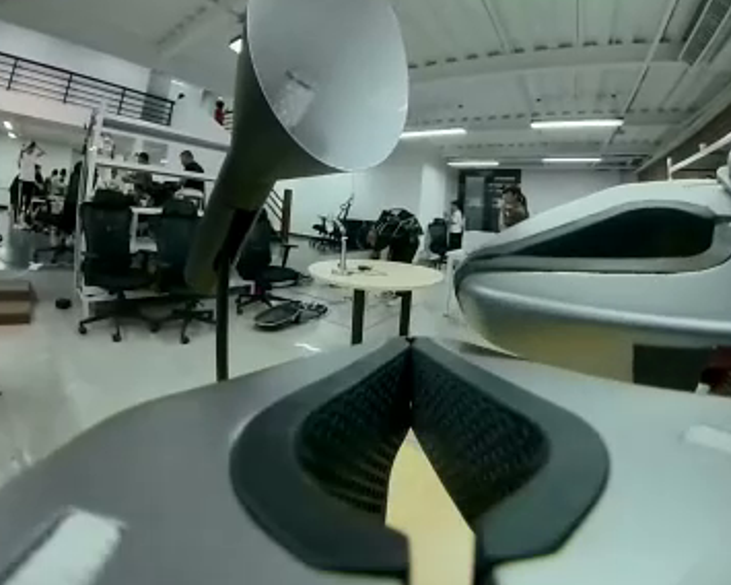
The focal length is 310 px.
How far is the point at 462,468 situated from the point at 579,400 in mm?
44

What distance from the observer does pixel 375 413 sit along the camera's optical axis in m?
0.102

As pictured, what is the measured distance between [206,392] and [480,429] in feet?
0.236

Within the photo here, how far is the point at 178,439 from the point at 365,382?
50 mm

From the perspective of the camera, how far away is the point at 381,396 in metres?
0.105

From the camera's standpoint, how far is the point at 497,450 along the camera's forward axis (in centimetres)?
7.9

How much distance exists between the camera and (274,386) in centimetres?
8.8

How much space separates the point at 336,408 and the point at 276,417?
0.052ft

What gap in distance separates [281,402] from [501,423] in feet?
0.176

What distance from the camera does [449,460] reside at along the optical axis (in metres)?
0.103

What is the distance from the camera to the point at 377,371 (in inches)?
3.97

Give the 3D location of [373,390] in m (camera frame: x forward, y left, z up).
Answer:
(0.100, -0.002, -0.030)

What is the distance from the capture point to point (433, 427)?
0.109m

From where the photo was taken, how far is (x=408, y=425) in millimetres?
122

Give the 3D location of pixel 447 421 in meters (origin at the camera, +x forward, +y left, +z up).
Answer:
(0.099, -0.024, -0.041)

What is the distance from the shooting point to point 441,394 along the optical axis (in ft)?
0.329

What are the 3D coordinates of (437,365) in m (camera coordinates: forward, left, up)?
(0.100, -0.022, -0.024)
